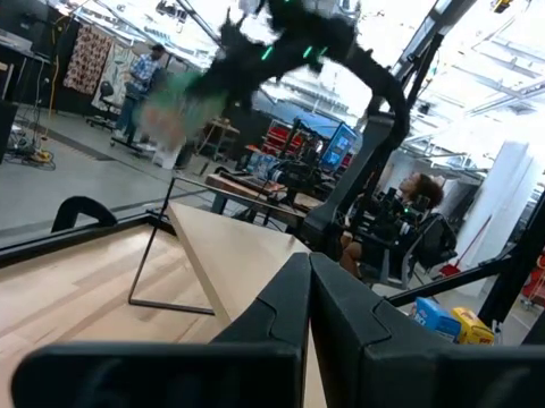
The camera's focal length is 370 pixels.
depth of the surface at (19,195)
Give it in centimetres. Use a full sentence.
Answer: The distance between the lens and the surface at (19,195) is 300.8 centimetres.
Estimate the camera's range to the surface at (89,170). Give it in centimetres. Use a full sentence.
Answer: In this image, the depth of the surface at (89,170) is roughly 448.3 centimetres.
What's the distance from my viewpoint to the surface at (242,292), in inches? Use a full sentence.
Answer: From the lens, the surface at (242,292) is about 12.0 inches away.
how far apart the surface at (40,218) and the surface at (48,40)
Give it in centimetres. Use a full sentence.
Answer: The distance separating the surface at (40,218) and the surface at (48,40) is roughly 266.9 centimetres.
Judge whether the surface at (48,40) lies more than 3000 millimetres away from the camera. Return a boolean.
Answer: true
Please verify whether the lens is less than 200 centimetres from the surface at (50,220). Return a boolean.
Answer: false
